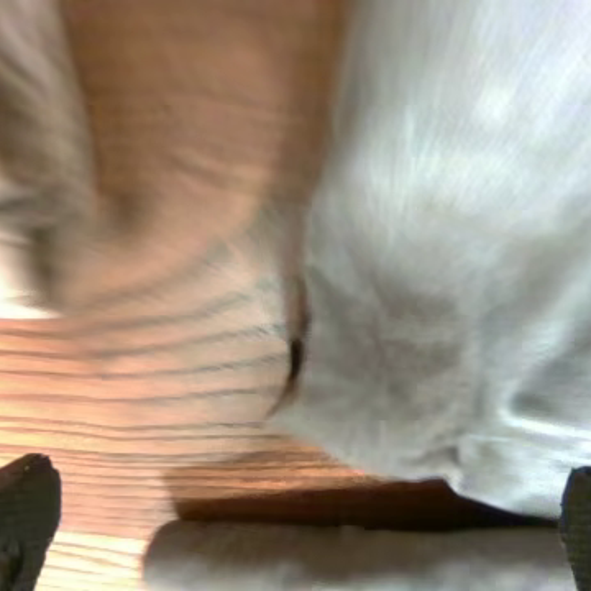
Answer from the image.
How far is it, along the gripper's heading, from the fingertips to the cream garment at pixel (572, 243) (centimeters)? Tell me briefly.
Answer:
Approx. 3.3 centimetres.
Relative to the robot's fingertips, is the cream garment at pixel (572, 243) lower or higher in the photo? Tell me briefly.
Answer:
The cream garment at pixel (572, 243) is higher in the photo.
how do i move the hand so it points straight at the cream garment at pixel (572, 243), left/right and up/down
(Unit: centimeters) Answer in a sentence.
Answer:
I'd say 5.5 centimetres right and 3.4 centimetres up.
